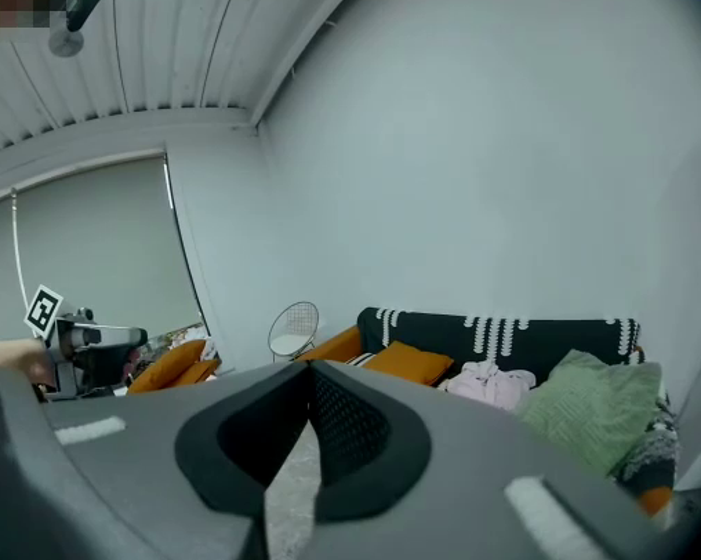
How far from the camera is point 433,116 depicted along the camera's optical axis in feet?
2.957

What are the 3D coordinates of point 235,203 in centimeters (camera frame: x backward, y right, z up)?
(-180.8, -115.7, 77.3)

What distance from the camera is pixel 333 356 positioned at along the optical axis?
1.473m

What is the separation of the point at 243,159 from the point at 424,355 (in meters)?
2.422

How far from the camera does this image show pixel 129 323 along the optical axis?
51.20 inches

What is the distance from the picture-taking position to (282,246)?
217.2 centimetres

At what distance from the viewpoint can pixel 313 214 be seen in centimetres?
175.5

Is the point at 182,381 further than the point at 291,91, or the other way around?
the point at 291,91

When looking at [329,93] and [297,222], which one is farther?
[297,222]

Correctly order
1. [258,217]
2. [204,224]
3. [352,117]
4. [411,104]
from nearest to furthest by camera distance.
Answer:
[411,104] → [352,117] → [204,224] → [258,217]

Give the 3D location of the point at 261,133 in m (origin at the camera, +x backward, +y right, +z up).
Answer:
(-1.885, -0.973, 1.683)

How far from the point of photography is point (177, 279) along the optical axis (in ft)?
5.284

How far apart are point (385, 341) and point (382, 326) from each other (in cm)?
11.2

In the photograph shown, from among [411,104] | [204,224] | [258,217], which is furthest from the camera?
[258,217]

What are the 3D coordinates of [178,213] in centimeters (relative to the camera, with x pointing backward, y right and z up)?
(-146.1, -157.7, 60.3)

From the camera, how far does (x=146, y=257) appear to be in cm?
140.2

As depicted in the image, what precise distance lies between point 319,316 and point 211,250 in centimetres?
126.8

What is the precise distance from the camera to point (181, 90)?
1.028 metres

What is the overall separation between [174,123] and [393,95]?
201.1cm

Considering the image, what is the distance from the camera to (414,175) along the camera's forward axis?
1.125m

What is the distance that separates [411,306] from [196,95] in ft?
8.810

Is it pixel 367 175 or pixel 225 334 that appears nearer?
pixel 367 175

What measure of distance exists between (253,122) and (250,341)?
7.961ft
